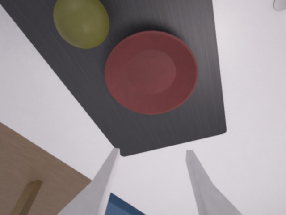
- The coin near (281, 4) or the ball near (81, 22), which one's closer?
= ball
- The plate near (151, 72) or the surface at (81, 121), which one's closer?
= plate near (151, 72)
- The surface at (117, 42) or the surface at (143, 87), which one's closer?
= surface at (117, 42)
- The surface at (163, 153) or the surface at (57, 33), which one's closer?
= surface at (57, 33)
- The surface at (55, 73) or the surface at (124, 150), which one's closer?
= surface at (55, 73)
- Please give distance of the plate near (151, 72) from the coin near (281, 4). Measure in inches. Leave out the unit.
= 7.8
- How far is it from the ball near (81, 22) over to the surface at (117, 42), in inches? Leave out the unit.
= 3.0
